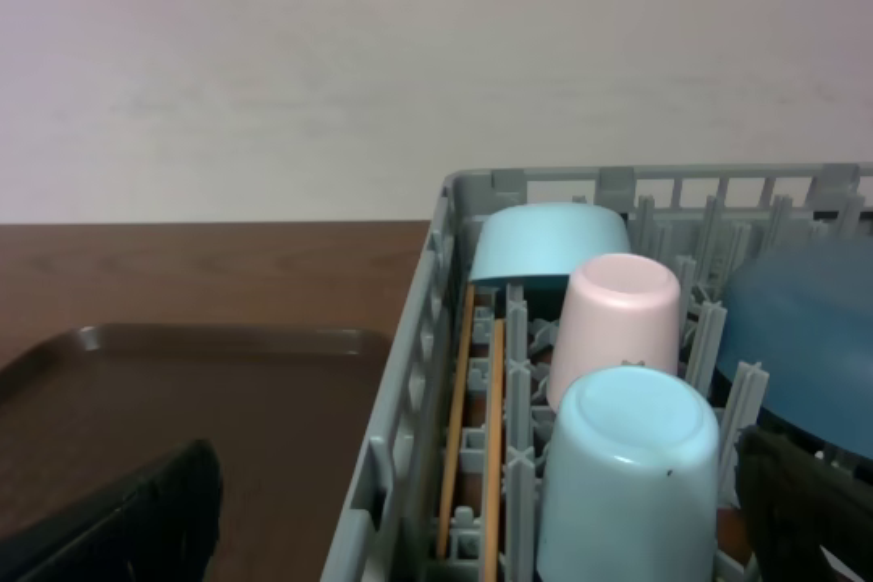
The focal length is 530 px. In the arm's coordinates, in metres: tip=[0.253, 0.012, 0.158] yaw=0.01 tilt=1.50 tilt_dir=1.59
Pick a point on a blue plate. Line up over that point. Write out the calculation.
Blue plate: pixel (857, 314)
Where the gripper would land: below the image
Offset right in the image ≈ 0.184 m
Offset up in the image ≈ 0.150 m
Image right, in the arm's axes = (cos(yaw), sin(yaw)) = (cos(0.01), sin(0.01)) = (1.000, 0.010)
Image up, in the arm's axes = (-sin(yaw), cos(yaw)) = (-0.010, 1.000)
Move = offset right × image right + offset up × image up = 0.184 × (1.000, 0.010) + 0.150 × (-0.010, 1.000) = (0.182, 0.152) m
New position = tip + move = (0.253, 0.012) + (0.182, 0.152) = (0.435, 0.164) m
Distance to move = √(0.182² + 0.152²) = 0.237 m
Lined up before moving (within 0.02 m)? 0.237 ≥ 0.02, so no
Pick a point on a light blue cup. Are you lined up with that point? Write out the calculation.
Light blue cup: pixel (628, 503)
Where the gripper would land: below the image
Offset right in the image ≈ 0.049 m
Offset up in the image ≈ 0.055 m
Image right, in the arm's axes = (cos(yaw), sin(yaw)) = (cos(0.01), sin(0.01)) = (1.000, 0.010)
Image up, in the arm's axes = (-sin(yaw), cos(yaw)) = (-0.010, 1.000)
Move = offset right × image right + offset up × image up = 0.049 × (1.000, 0.010) + 0.055 × (-0.010, 1.000) = (0.048, 0.055) m
New position = tip + move = (0.253, 0.012) + (0.048, 0.055) = (0.301, 0.067) m
Distance to move = √(0.048² + 0.055²) = 0.073 m
Lined up (within 0.02 m)? 0.073 ≥ 0.02, so no
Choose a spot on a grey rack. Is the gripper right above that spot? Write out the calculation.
Grey rack: pixel (704, 240)
Where the gripper would land: below the image
Offset right in the image ≈ 0.188 m
Offset up in the image ≈ 0.339 m
Image right, in the arm's axes = (cos(yaw), sin(yaw)) = (cos(0.01), sin(0.01)) = (1.000, 0.010)
Image up, in the arm's axes = (-sin(yaw), cos(yaw)) = (-0.010, 1.000)
Move = offset right × image right + offset up × image up = 0.188 × (1.000, 0.010) + 0.339 × (-0.010, 1.000) = (0.185, 0.341) m
New position = tip + move = (0.253, 0.012) + (0.185, 0.341) = (0.438, 0.353) m
Distance to move = √(0.185² + 0.341²) = 0.388 m
Lined up (within 0.02 m)? 0.388 ≥ 0.02, so no
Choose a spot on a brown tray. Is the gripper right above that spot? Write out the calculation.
Brown tray: pixel (122, 390)
Where the gripper would land: below the image
Offset right in the image ≈ -0.265 m
Offset up in the image ≈ 0.229 m
Image right, in the arm's axes = (cos(yaw), sin(yaw)) = (cos(0.01), sin(0.01)) = (1.000, 0.010)
Image up, in the arm's axes = (-sin(yaw), cos(yaw)) = (-0.010, 1.000)
Move = offset right × image right + offset up × image up = -0.265 × (1.000, 0.010) + 0.229 × (-0.010, 1.000) = (-0.267, 0.226) m
New position = tip + move = (0.253, 0.012) + (-0.267, 0.226) = (-0.014, 0.238) m
Distance to move = √((-0.267)² + 0.226²) = 0.350 m
Lined up (within 0.02 m)? 0.350 ≥ 0.02, so no
